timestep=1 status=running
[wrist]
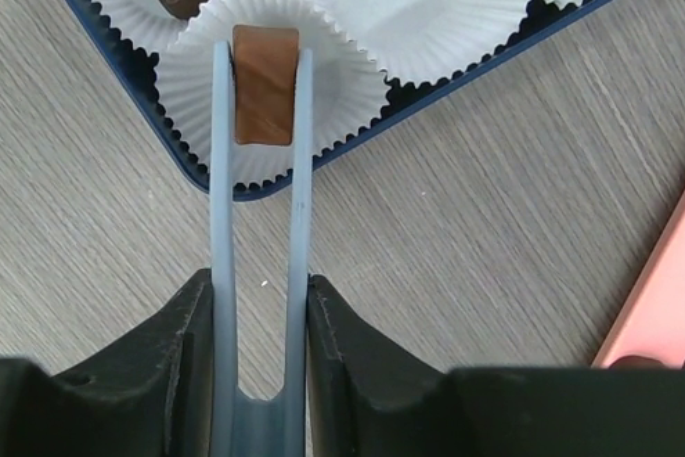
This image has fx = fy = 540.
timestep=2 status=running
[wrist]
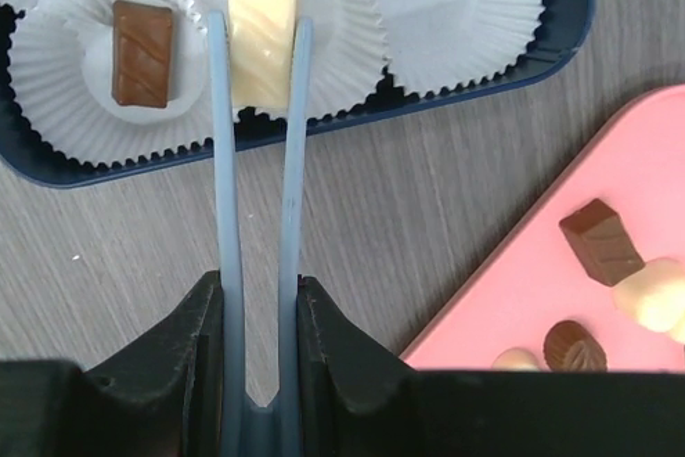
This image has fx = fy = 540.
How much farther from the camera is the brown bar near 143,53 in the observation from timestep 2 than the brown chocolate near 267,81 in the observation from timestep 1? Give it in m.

0.043

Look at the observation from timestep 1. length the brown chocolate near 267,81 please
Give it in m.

0.031

